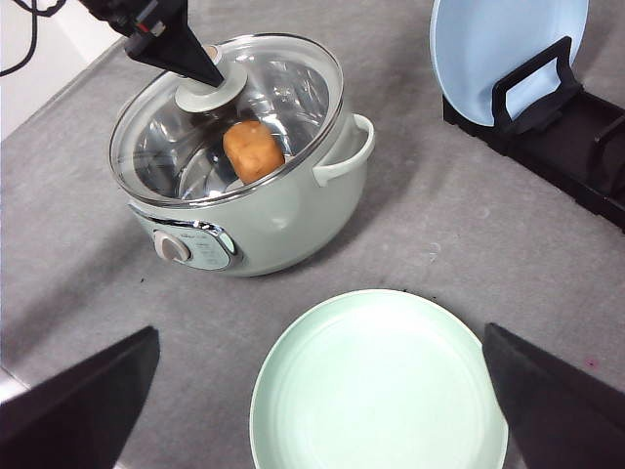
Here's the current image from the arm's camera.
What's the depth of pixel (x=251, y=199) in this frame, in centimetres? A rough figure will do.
Roughly 37 cm.
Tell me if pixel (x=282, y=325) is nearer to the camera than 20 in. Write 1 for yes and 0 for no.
1
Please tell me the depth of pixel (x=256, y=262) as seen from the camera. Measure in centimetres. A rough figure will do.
Roughly 42 cm.
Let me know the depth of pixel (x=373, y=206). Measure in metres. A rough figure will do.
Roughly 0.49 m.
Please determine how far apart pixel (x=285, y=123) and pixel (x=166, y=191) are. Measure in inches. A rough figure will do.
Roughly 6 in.
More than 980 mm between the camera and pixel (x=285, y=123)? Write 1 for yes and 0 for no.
0
